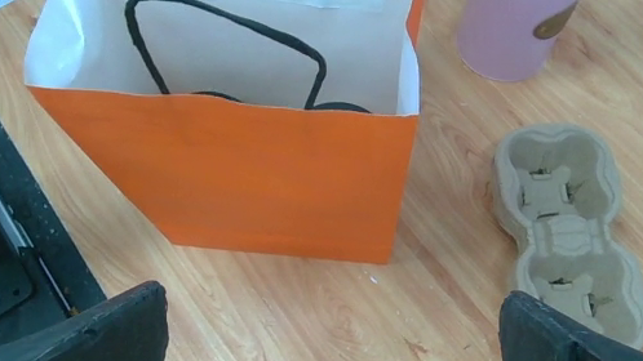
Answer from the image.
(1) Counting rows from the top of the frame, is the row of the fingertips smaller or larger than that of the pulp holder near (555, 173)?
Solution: larger
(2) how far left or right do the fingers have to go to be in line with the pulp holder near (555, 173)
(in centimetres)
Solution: 19.8 cm right
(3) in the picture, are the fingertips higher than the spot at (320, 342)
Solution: yes
